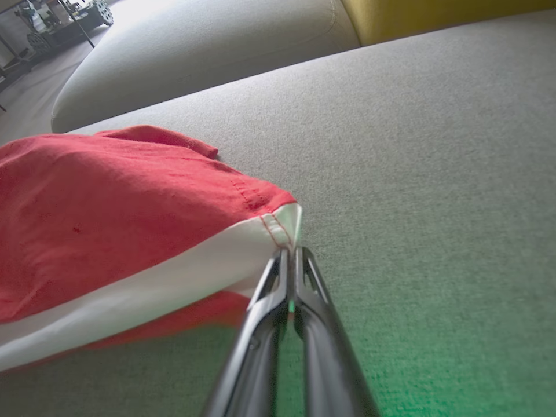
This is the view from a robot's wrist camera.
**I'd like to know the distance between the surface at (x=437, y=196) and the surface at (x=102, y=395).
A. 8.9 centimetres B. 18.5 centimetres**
B. 18.5 centimetres

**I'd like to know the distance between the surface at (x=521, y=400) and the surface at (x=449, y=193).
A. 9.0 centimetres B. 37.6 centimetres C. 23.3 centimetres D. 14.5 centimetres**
A. 9.0 centimetres

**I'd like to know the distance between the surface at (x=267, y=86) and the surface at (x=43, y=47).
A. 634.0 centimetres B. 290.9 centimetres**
B. 290.9 centimetres

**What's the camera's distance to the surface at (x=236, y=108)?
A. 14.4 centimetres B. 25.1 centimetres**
B. 25.1 centimetres

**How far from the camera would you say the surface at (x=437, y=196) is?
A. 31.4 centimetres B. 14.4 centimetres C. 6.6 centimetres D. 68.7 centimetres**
B. 14.4 centimetres

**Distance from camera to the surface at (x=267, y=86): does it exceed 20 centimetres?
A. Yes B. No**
A. Yes

